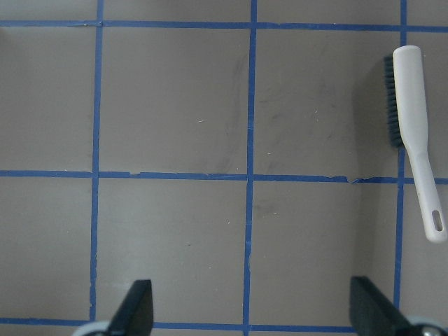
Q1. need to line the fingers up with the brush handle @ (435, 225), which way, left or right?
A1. Right

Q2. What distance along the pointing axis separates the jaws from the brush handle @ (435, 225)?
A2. Roughly 26.4 cm

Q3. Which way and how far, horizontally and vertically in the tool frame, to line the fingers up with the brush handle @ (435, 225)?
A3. Right by 26.1 cm, down by 4.4 cm

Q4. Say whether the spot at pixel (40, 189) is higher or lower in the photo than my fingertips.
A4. Higher

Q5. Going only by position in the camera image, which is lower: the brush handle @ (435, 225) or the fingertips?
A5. The fingertips

